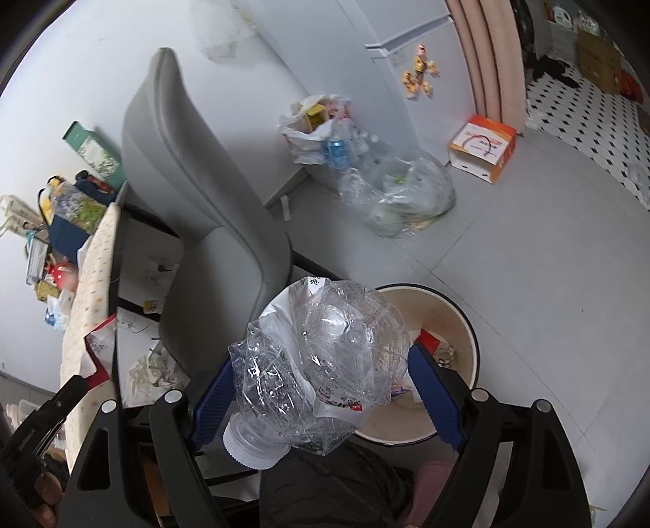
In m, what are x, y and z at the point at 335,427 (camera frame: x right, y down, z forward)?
(0.004, 0.063, 0.093)

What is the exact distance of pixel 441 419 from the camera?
2.68 inches

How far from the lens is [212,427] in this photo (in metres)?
0.07

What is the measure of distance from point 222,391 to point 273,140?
1.15m

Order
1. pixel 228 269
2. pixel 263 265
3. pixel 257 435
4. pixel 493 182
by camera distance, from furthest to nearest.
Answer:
pixel 493 182 → pixel 228 269 → pixel 263 265 → pixel 257 435

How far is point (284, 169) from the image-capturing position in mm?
1122

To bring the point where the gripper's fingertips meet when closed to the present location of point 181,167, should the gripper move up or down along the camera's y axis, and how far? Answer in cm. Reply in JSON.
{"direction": "up", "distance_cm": 19.2}

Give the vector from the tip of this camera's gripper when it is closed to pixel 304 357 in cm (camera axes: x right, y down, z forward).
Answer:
(-0.9, -0.5, -3.4)

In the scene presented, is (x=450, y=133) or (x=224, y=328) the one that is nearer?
(x=224, y=328)

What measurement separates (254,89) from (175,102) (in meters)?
0.76

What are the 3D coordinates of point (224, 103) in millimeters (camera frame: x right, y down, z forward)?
(-404, -700, 761)

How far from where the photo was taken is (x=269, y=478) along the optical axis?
0.813ft

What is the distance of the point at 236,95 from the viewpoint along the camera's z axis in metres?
0.76

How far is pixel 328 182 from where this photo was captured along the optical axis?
1047 millimetres

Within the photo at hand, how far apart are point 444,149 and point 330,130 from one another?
17.64 inches

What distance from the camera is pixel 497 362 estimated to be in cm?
56.2

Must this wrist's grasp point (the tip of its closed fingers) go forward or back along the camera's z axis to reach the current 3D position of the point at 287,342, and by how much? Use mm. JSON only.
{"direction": "back", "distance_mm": 34}

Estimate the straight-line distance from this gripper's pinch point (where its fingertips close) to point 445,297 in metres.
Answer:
0.26

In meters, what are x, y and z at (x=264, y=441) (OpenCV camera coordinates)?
(-0.027, 0.072, 0.091)

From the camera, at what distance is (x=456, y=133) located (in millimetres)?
769

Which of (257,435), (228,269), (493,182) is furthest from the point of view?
(493,182)

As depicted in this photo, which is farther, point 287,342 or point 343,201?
point 343,201

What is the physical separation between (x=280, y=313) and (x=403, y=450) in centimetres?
74.2

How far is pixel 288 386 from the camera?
0.292 feet

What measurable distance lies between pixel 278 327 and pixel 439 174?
670mm

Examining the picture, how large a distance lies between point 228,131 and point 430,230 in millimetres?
893

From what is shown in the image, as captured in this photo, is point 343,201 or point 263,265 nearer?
point 263,265
